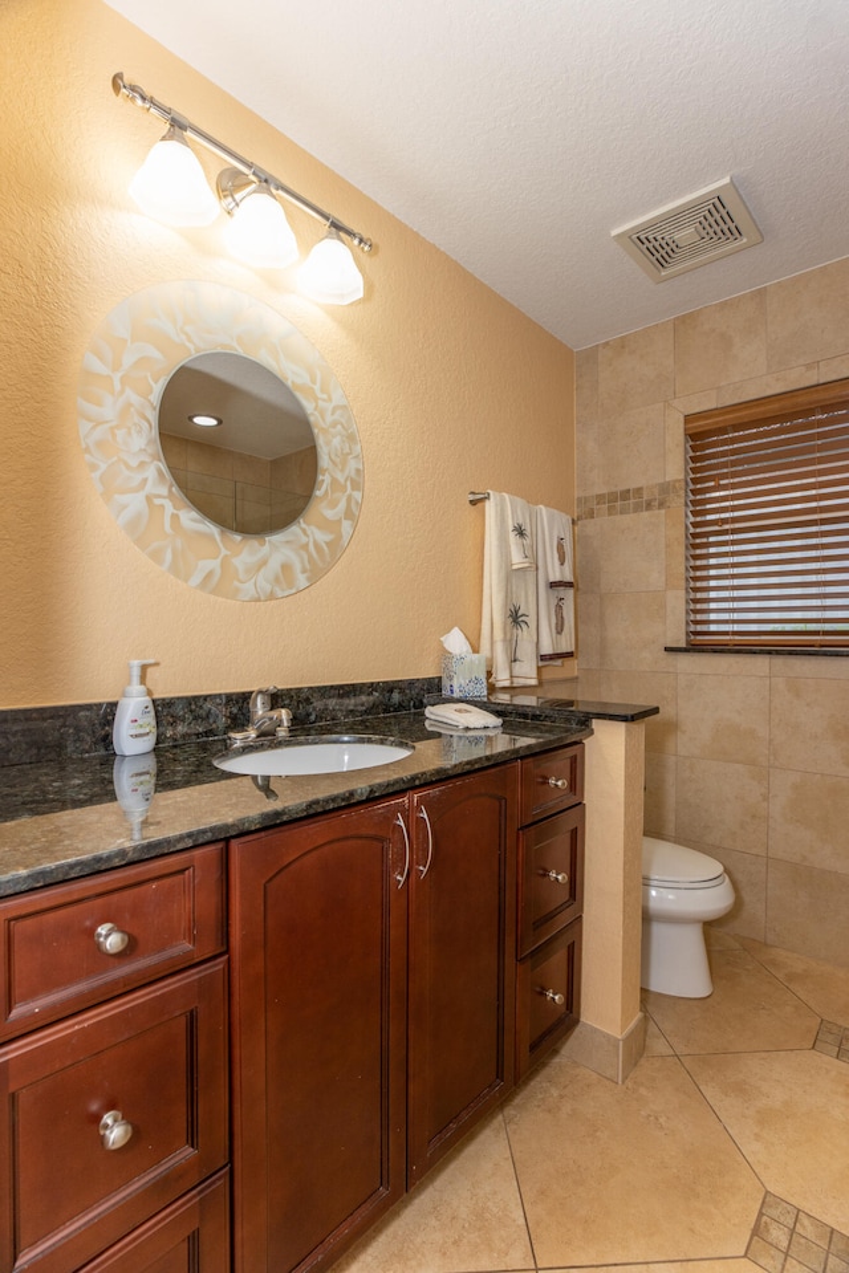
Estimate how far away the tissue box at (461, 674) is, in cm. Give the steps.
Endpoints: (464, 654), (464, 701)
True span ≈ 14.6 cm
Span in pixels = 701 − 654 = 47 px
Focal length ≈ 610 px
Depth = focal length × true span / span in pixels = 610 × 14.6 / 47 = 189.5 cm
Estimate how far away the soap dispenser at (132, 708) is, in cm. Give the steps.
Endpoints: (135, 660), (133, 756)
True span ≈ 18.8 cm
Span in pixels = √((135 − 133)² + (756 − 660)²) = 96 px
Depth = focal length × true span / span in pixels = 610 × 18.8 / 96 = 119.5 cm
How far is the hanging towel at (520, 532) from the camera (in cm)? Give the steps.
Endpoints: (518, 498), (524, 570)
True span ≈ 26.1 cm
Span in pixels = √((524 − 518)² + (570 − 498)²) = 72 px
Depth = focal length × true span / span in pixels = 610 × 26.1 / 72 = 221.1 cm
